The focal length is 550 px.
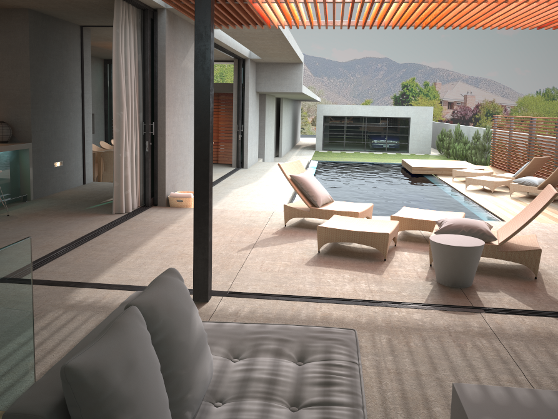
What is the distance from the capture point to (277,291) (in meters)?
4.76

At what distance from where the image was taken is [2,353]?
212 cm

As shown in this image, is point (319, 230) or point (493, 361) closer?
point (493, 361)

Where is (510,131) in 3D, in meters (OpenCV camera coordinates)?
(7.11, -2.41, 17.01)

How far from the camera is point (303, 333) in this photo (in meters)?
2.83

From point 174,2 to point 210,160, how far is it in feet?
10.3

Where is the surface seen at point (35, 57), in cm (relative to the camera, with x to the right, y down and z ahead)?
(-382, -238, 841)

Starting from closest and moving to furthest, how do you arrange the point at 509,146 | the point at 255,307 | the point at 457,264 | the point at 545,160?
the point at 255,307, the point at 457,264, the point at 545,160, the point at 509,146

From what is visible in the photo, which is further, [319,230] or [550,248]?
[550,248]

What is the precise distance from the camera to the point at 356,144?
33.2 metres

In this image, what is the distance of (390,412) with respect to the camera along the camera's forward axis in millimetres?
2905

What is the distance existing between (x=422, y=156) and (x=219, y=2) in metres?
25.6

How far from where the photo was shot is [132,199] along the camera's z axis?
8046 millimetres

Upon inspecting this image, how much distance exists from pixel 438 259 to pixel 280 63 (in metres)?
13.4

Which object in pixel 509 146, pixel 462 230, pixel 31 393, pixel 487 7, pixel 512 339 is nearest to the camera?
pixel 31 393

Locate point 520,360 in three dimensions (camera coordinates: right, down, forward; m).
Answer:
(1.50, 0.93, 3.55)

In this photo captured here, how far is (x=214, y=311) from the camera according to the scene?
4.19 metres

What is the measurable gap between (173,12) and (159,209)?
303cm

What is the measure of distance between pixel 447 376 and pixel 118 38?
6.07 meters

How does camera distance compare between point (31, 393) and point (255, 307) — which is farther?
point (255, 307)

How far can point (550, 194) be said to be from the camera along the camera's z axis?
5375mm

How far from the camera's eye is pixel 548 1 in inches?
246

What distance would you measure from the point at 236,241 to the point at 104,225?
1.81 m
